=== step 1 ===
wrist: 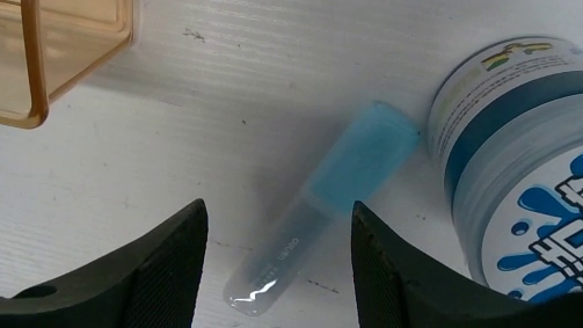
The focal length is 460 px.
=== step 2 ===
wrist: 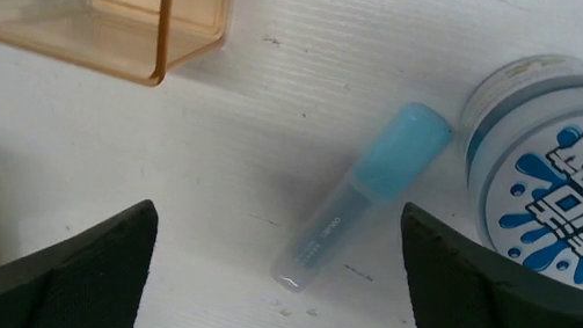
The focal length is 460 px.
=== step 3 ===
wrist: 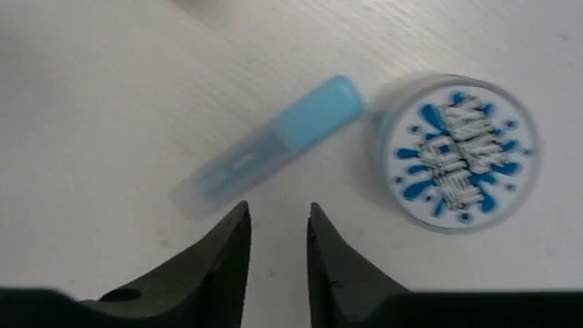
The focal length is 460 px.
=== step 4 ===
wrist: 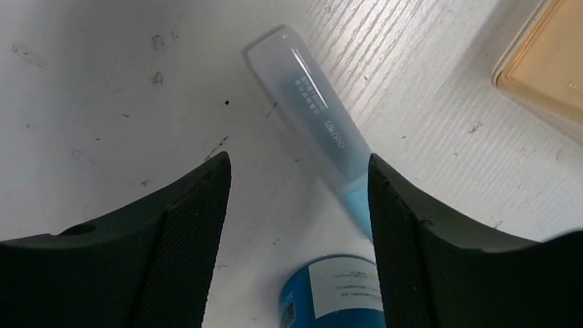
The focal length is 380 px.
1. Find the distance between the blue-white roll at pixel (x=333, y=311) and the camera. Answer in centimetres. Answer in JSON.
{"result_cm": 16.7}
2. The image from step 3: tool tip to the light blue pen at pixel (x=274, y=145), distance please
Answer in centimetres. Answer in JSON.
{"result_cm": 9.3}
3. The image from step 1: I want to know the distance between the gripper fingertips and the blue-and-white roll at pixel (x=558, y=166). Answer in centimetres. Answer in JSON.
{"result_cm": 8.3}
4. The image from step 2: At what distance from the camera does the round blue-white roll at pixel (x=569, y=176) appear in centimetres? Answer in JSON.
{"result_cm": 12.7}
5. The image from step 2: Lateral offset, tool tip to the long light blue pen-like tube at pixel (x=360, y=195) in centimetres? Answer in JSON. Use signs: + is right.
{"right_cm": 3.5}
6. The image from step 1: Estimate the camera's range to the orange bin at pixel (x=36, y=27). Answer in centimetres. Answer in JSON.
{"result_cm": 9.9}
